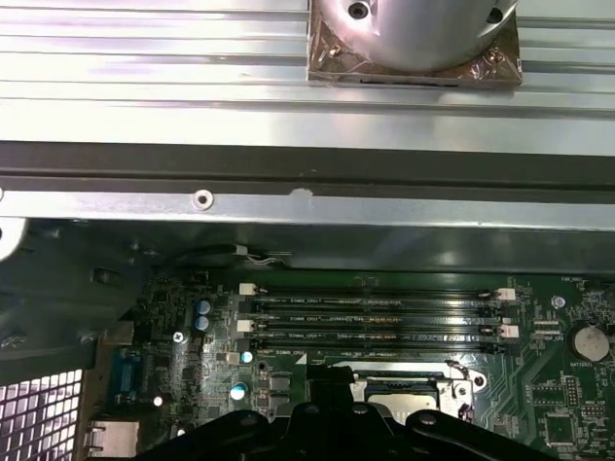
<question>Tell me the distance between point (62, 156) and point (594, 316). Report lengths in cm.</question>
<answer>about 28.4 centimeters</answer>
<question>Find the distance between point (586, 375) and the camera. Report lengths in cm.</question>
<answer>about 22.6 centimeters</answer>
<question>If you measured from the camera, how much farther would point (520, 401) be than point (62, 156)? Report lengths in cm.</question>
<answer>about 12.9 centimeters</answer>
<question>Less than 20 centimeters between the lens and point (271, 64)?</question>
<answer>no</answer>
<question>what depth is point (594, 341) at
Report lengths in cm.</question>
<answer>about 22.4 centimeters</answer>
